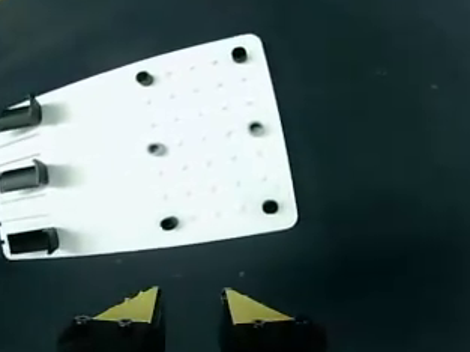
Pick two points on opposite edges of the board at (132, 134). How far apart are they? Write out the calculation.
Physical size ~ 16.0 cm
Edges: (120, 67), (153, 248)
Apparent size = sqrt((153 - 120)**2 + (248 - 67)**2) = 184 px
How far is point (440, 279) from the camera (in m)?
0.211
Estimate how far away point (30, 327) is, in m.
0.301
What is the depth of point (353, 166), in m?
0.231
